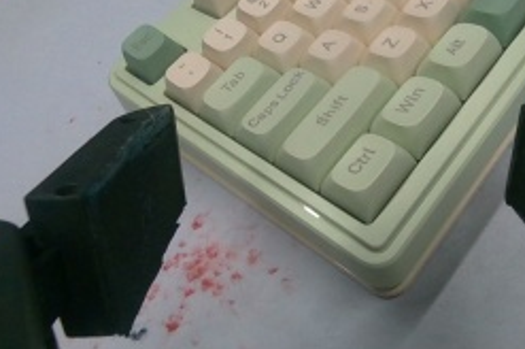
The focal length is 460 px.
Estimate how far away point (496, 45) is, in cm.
13.8
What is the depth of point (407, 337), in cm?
12.5
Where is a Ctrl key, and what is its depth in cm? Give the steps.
Pixel: (366, 171)
Edge pixels: (342, 206), (392, 143)
Span in pixels = √((392 - 342)² + (206 - 143)²) = 80 px
Real span ≈ 2.2 cm
Distance = focal length · real span / span in pixels = 460 · 2.2 / 80 = 12.7 cm
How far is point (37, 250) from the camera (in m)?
0.073
